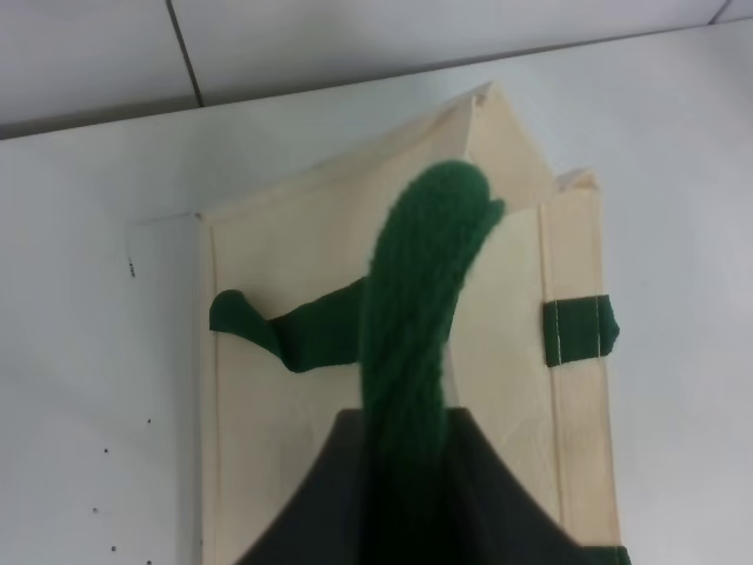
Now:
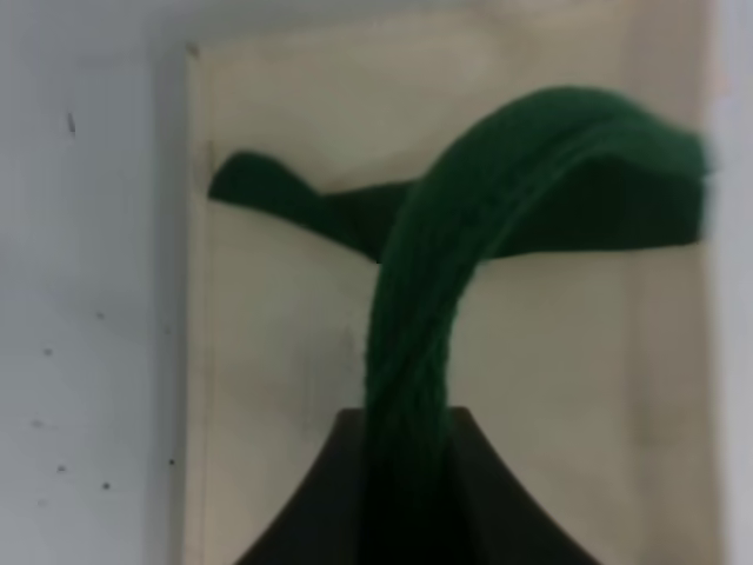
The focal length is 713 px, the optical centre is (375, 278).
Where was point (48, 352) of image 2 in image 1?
[104, 447]
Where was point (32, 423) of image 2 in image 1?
[87, 506]
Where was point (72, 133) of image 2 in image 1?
[133, 274]
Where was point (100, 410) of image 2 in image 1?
[143, 495]
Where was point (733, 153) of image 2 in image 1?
[643, 290]
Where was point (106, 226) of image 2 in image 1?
[156, 346]
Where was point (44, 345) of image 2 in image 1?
[101, 441]
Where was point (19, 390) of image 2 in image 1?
[79, 478]
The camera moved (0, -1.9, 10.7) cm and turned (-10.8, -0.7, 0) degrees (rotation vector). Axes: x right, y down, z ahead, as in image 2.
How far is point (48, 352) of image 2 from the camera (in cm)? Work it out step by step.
Match in image 1: (104, 447)
Lens distortion: small
With the camera's turn undone = (104, 447) rotated by (10.8, 0.7, 0) degrees = (121, 309)
Disparity in x = 121 - 48 = 73 px
Pixels from centre = 121 - 375 = -254 px
Depth = (focal length × move right - pixels from centre × move ahead) / disparity = (713 × 0 - (-254) × 10.7) / 73 = (0 - (-2717.8)) / 73 = 2717.8 / 73 = 37.2 cm
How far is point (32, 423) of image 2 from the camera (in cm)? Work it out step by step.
Match in image 1: (87, 506)
Lens distortion: small
With the camera's turn undone = (87, 506) rotated by (10.8, 0.7, 0) degrees = (108, 364)
Disparity in x = 108 - 32 = 76 px
Pixels from centre = 108 - 375 = -267 px
Depth = (focal length × move right - pixels from centre × move ahead) / disparity = (713 × 0 - (-267) × 10.7) / 76 = (0 - (-2856.9)) / 76 = 2856.9 / 76 = 37.6 cm
